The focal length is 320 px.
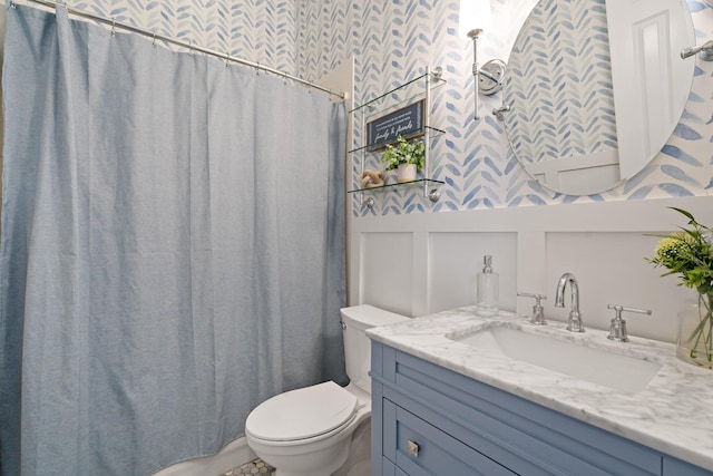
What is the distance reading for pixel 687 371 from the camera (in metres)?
0.65

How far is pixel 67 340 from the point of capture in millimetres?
1154

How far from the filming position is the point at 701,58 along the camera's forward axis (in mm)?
777

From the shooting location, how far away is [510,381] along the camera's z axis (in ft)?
2.01

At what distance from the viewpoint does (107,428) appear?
126cm

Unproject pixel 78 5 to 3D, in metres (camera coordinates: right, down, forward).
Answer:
(-1.37, -1.15, 1.58)

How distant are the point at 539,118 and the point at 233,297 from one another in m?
1.47

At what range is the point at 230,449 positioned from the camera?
5.12ft

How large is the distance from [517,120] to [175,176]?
1.40m

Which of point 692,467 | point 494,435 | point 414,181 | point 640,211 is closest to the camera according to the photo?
point 692,467

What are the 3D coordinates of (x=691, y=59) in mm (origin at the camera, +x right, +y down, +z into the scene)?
(826, -440, 791)

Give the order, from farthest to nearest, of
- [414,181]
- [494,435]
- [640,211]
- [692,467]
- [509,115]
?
[414,181] → [509,115] → [640,211] → [494,435] → [692,467]

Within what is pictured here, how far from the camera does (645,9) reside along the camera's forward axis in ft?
2.81

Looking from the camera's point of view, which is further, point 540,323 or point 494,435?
point 540,323

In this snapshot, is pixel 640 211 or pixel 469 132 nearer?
pixel 640 211

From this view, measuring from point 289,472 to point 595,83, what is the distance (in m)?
1.65

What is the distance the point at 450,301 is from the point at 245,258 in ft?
3.26

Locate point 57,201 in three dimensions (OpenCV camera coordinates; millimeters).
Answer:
(-1087, -134, 1165)

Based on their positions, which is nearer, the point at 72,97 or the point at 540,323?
the point at 540,323

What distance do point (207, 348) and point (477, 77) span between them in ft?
5.30

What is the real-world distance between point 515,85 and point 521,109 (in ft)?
0.30

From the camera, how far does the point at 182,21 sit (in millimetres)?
1854

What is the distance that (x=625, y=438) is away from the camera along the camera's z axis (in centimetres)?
48
